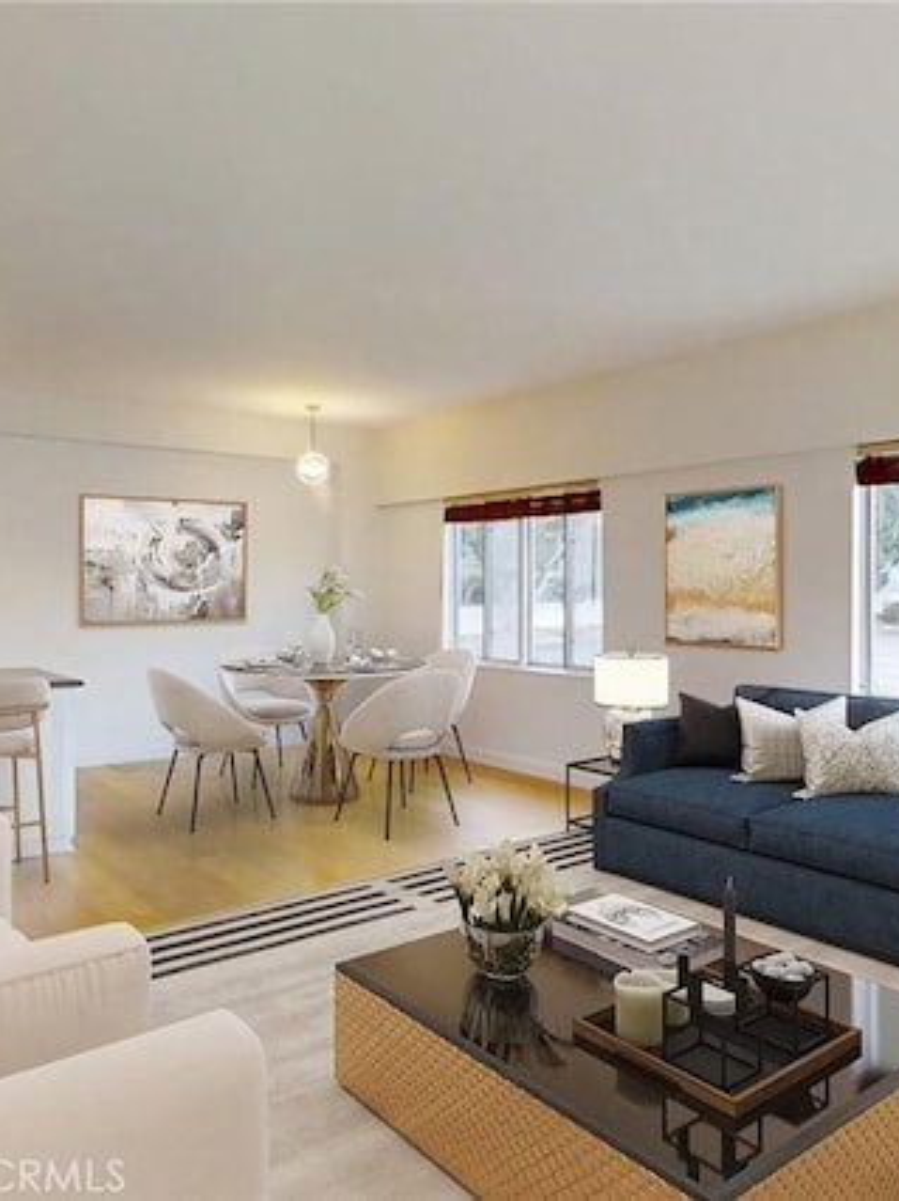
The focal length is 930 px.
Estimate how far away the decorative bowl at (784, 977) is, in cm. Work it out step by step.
Opposite edges: (745, 972), (822, 973)
Real size ≈ 17.1 cm
Size in the image = √((822 − 745)² + (973 − 972)²) = 77 px
Distance from the camera = focal length × real size ÷ size in the image = 930 × 17.1 ÷ 77 = 206.5 cm
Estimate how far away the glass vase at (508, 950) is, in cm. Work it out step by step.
Opposite edges: (463, 936), (543, 936)
Real size ≈ 20.0 cm
Size in the image = 543 − 463 = 80 px
Distance from the camera = focal length × real size ÷ size in the image = 930 × 20.0 ÷ 80 = 232.5 cm
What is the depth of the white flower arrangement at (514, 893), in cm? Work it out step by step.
Opposite edges: (448, 886), (563, 886)
Real size ≈ 27.9 cm
Size in the image = 563 − 448 = 115 px
Distance from the camera = focal length × real size ÷ size in the image = 930 × 27.9 ÷ 115 = 225.6 cm
